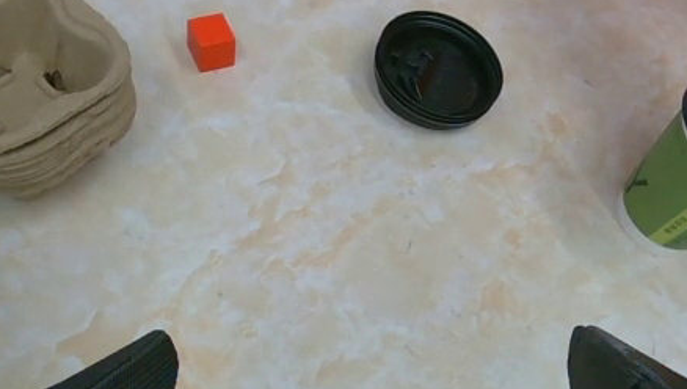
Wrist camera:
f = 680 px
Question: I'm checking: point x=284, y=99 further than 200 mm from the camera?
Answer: Yes.

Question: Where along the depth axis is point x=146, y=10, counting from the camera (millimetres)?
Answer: Around 492 mm.

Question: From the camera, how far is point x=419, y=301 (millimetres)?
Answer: Around 408 mm.

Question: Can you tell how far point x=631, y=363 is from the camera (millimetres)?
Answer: Around 112 mm.

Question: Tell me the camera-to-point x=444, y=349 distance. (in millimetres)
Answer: Around 394 mm.

